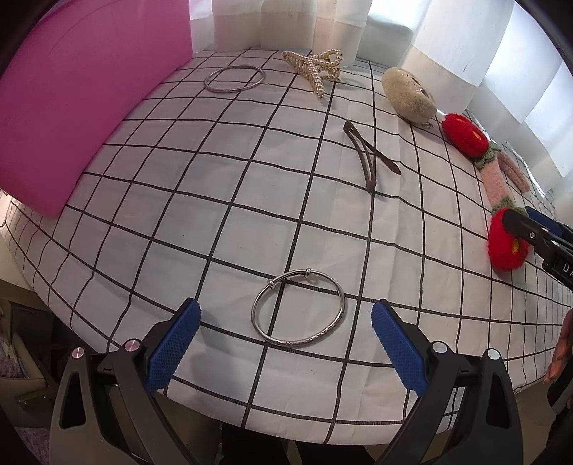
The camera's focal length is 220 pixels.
distance from camera to the brown snap clip (centimeters)? Return JSON. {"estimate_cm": 16.4}
Depth to the spot at pixel (392, 264), please. Report lengths in centimeters. Return JSON. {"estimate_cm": 13.4}
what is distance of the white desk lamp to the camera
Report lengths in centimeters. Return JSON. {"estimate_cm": null}
Give the pixel coordinates of the black grid. Return JSON. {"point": [214, 214]}
